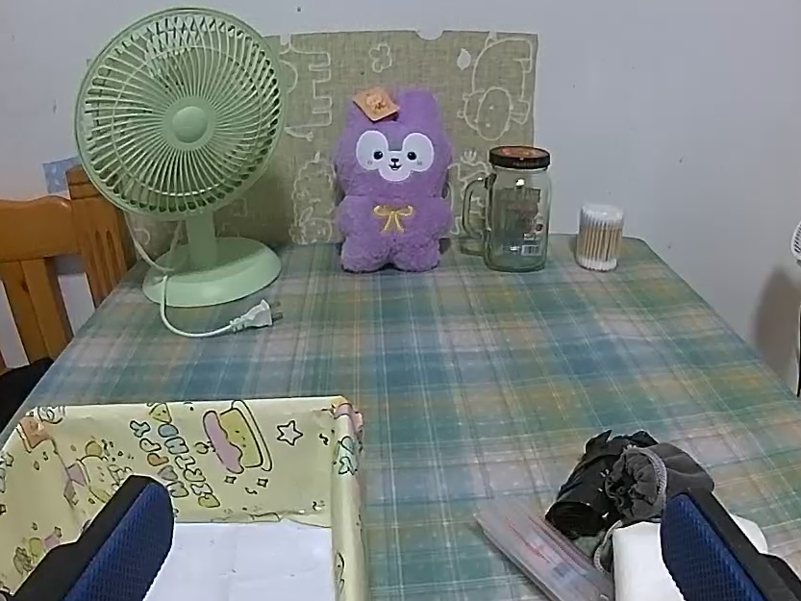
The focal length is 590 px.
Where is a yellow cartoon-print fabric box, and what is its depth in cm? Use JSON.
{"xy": [254, 439], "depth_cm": 31.3}
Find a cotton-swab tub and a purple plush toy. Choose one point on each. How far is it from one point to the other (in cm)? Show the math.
Cotton-swab tub: pixel (600, 237), depth ≈ 69.0 cm
Purple plush toy: pixel (393, 185), depth ≈ 67.0 cm
Difference across the image ≈ 25.6 cm
Depth difference = 69.0 - 67.0 = 2.0 cm
Distance = √(difference across the image² + depth difference²) = √(25.6² + 2.0²) = 25.7 cm
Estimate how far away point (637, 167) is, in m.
0.777
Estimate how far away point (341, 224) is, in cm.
69.9
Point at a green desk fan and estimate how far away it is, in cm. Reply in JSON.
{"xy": [182, 151], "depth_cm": 51.5}
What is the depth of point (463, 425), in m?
0.446
